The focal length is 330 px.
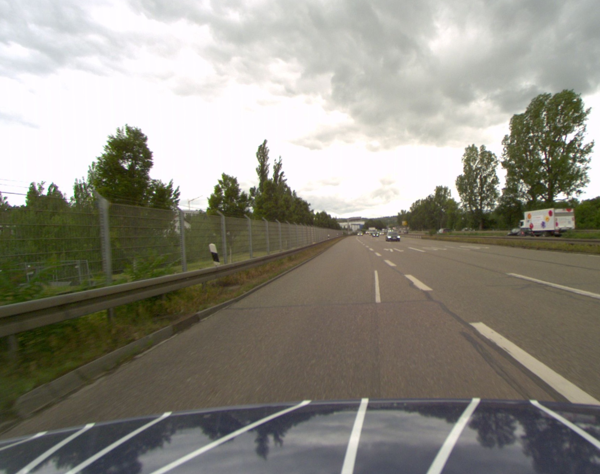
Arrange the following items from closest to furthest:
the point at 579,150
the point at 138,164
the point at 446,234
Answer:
1. the point at 138,164
2. the point at 446,234
3. the point at 579,150

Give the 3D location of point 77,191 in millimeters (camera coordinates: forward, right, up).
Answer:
(40206, -22624, 4860)

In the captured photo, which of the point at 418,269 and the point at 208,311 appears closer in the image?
the point at 208,311

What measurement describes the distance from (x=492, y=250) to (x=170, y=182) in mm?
38584

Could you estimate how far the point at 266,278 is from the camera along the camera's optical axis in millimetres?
11809

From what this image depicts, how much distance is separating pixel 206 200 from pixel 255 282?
32.2 ft

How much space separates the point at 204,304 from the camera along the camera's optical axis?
312 inches

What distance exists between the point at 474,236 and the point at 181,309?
102 ft

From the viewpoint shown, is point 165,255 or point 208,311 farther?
point 165,255

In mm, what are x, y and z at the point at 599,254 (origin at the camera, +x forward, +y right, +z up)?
(13153, 14244, -866)

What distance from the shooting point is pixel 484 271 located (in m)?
10.5

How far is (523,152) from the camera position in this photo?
1969 inches

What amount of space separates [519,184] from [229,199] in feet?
182

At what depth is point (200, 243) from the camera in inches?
394

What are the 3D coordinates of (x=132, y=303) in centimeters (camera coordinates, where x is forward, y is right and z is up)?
(580, -252, -105)

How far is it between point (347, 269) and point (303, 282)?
333 centimetres

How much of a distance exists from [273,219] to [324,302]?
1930cm

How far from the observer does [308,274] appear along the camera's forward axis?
43.6 ft

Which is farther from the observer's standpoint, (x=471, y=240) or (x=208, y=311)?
(x=471, y=240)

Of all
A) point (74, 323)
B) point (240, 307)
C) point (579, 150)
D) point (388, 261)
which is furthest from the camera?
point (579, 150)

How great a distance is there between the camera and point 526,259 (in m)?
13.7

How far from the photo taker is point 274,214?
26.4 m

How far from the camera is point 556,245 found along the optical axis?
1708cm
